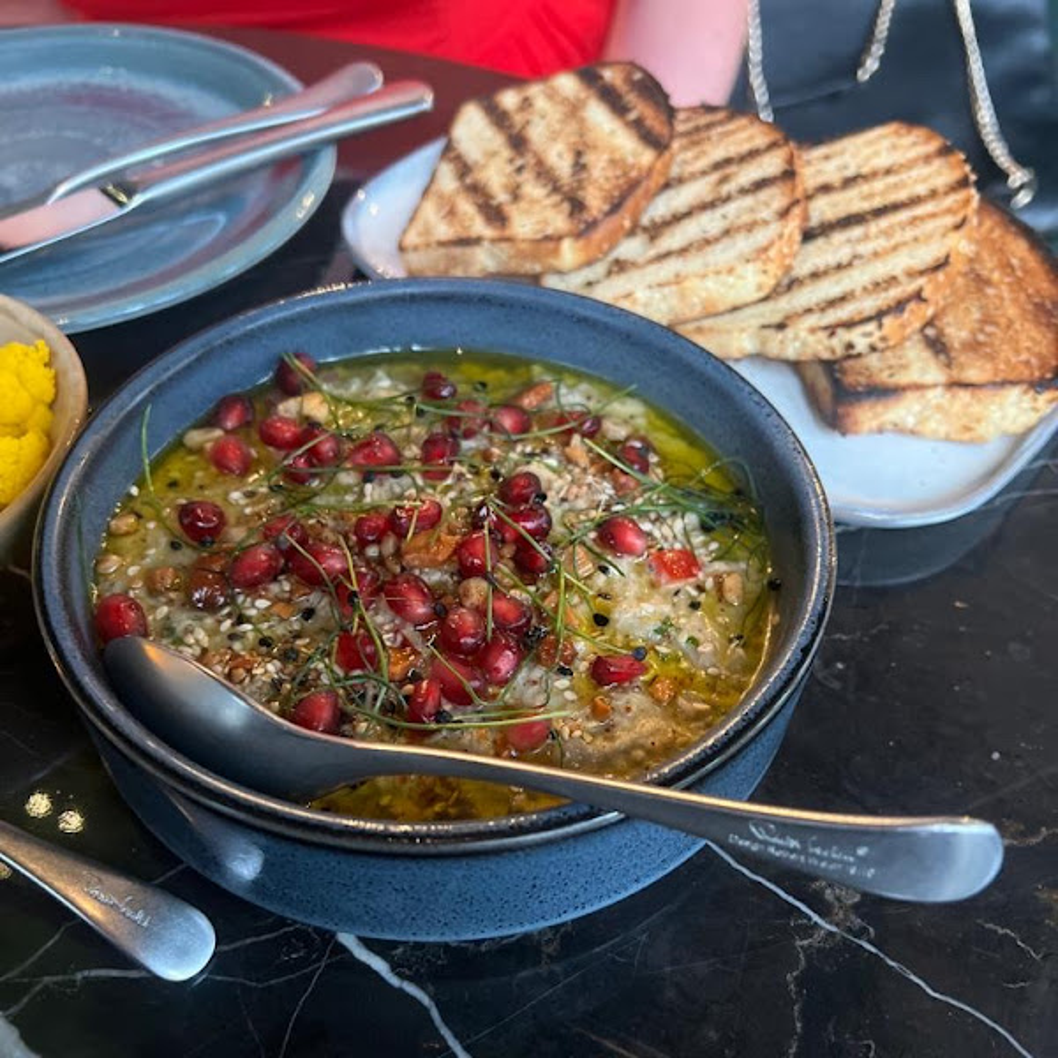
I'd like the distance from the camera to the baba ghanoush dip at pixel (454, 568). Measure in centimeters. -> Close to 38.4cm.
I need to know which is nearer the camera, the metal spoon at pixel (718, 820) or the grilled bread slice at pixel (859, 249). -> The closer one is the metal spoon.
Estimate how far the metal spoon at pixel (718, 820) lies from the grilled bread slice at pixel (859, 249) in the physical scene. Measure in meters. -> The distance is about 0.245m.
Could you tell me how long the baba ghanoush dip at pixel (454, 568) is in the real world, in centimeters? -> Approximately 14.6cm.
